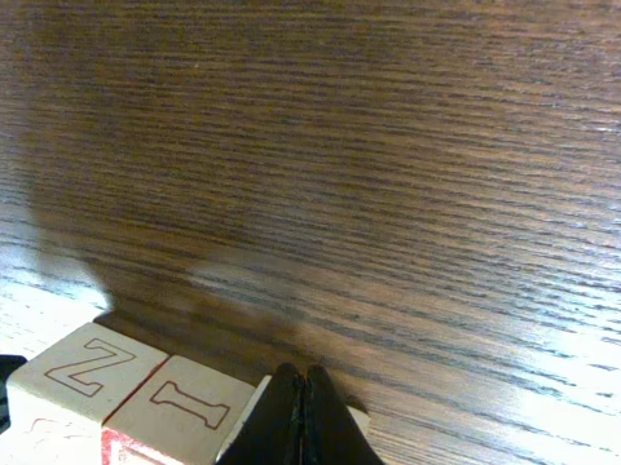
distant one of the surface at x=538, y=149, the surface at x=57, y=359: surface at x=57, y=359
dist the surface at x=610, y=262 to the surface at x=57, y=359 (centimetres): 13.6
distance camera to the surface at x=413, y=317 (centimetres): 10.1
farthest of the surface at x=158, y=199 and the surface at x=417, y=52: surface at x=158, y=199
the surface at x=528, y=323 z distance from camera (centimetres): 9.3
